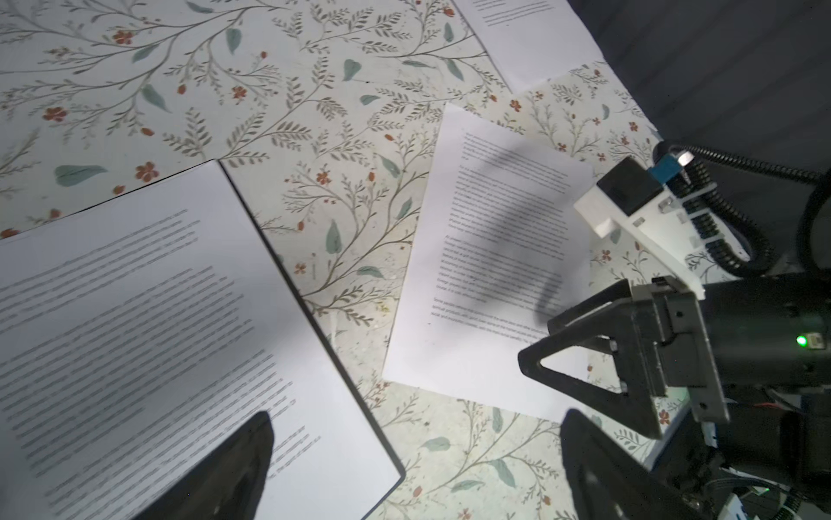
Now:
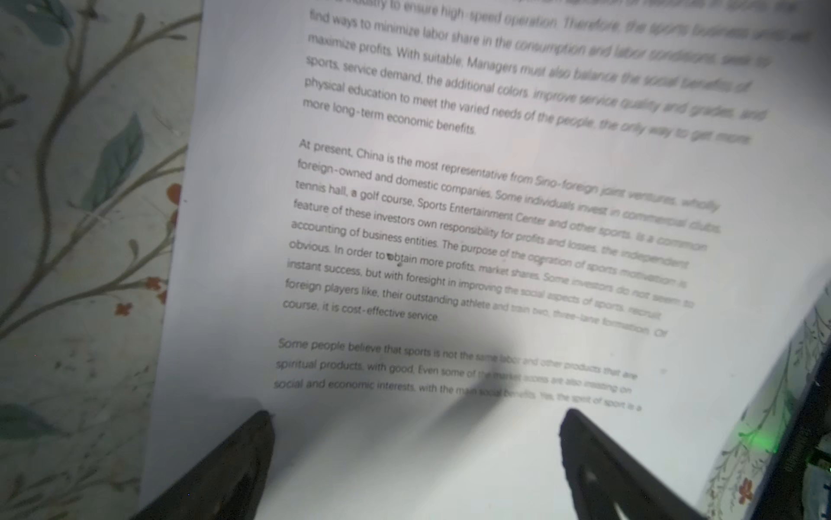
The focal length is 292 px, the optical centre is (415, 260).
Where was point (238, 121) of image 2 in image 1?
[436, 200]
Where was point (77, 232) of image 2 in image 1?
[394, 224]
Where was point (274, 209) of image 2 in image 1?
[444, 227]
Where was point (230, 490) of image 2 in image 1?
on the gripper
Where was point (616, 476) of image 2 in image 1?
on the gripper
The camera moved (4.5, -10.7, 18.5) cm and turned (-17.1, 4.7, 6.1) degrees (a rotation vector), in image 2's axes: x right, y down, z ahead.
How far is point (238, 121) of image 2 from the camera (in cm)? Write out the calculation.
Match in image 1: (436, 200)
Lens distortion: small, but non-square pixels can throw off triangulation
Depth ≈ 9.6 cm
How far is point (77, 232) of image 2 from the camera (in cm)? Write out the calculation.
Match in image 1: (394, 224)
Lens distortion: small
Without the rotation = (394, 224) rotated by (17.1, -4.7, -6.1) degrees = (358, 133)
Disparity in x = 358 - 77 = 281 px
Pixels from centre = 358 - 415 = -57 px
Depth = (focal length * move right - pixels from centre * move ahead) / disparity = (292 * 4.5 - (-57) * 18.5) / 281 = (1314 - (-1054.5)) / 281 = 2368.5 / 281 = 8.4 cm
